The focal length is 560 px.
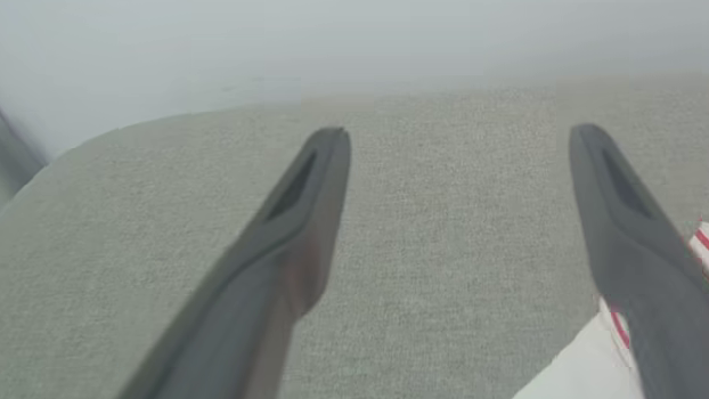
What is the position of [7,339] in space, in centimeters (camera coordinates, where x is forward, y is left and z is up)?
(35.0, 18.1, -7.1)

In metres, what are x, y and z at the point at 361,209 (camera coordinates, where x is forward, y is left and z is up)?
(0.355, -0.005, -0.005)

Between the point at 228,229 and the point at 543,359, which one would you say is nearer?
the point at 543,359

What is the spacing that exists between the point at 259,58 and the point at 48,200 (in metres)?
0.292

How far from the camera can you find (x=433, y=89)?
653 millimetres

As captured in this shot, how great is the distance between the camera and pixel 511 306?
27.7 cm

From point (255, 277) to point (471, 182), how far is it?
0.931 ft

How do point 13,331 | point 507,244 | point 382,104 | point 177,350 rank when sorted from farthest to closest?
point 382,104
point 13,331
point 507,244
point 177,350

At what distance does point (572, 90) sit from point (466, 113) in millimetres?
89

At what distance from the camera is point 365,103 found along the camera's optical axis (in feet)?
1.527

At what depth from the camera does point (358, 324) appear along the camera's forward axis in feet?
0.964

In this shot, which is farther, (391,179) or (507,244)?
(391,179)

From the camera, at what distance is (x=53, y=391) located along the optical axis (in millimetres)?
315

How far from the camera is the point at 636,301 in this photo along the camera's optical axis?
0.072 meters

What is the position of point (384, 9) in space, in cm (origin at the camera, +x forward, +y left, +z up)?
(59.7, -2.9, 20.7)

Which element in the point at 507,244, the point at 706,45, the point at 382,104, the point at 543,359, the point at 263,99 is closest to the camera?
the point at 543,359

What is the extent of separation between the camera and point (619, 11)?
54.2 centimetres

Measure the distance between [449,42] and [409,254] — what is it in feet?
1.197

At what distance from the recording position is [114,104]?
760mm

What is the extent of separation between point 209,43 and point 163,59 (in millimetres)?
63

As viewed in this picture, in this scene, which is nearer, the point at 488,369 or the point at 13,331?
the point at 488,369

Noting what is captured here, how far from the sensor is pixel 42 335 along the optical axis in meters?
0.345

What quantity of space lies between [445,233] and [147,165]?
0.245 meters
